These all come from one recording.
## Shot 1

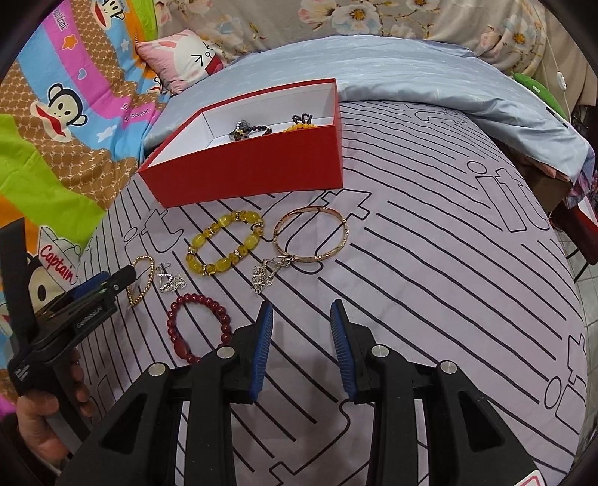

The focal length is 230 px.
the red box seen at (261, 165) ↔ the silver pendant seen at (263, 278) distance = 0.101 m.
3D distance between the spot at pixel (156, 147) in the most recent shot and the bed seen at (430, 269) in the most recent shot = 0.579 m.
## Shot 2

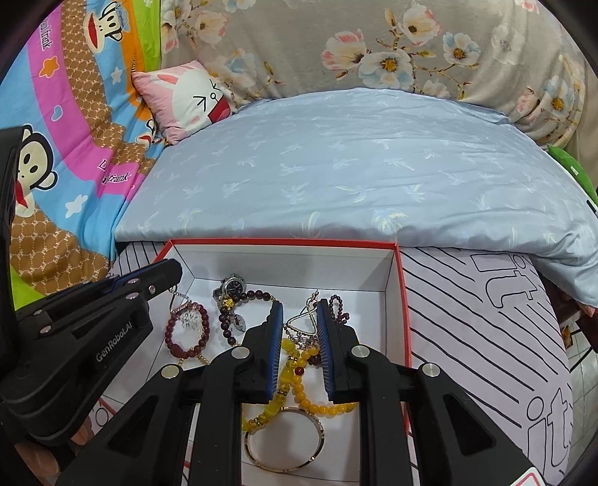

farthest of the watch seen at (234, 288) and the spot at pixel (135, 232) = The spot at pixel (135, 232).
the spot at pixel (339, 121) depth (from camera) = 0.529 m.
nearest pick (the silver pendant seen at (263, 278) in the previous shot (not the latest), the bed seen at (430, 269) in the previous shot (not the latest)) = The bed.
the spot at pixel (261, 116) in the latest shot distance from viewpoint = 0.684 m.
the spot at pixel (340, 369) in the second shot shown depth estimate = 0.073 m.
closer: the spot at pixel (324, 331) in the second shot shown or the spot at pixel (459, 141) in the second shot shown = The spot at pixel (324, 331) in the second shot shown.
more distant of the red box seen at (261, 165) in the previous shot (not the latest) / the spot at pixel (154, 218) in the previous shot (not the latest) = The spot at pixel (154, 218) in the previous shot (not the latest).
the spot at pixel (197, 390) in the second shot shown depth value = 0.062 m.
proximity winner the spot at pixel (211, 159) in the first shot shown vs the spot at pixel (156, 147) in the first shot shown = The spot at pixel (211, 159) in the first shot shown.
